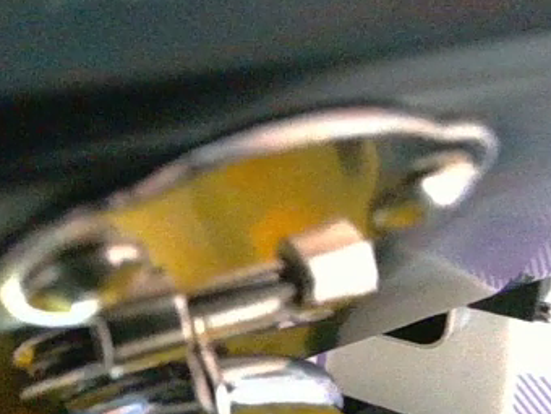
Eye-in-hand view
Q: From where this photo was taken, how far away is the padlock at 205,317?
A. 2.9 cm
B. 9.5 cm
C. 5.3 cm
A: C.
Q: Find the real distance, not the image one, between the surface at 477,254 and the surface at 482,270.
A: 0.8 cm
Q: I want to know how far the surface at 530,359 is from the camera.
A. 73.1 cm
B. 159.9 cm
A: A.
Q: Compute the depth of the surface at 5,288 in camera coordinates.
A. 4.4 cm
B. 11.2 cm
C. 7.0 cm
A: A.
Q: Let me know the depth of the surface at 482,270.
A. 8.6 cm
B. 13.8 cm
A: A.
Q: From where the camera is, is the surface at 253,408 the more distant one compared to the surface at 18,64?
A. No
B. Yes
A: B.
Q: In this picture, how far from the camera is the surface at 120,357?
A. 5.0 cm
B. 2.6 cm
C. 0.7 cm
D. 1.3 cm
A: A.
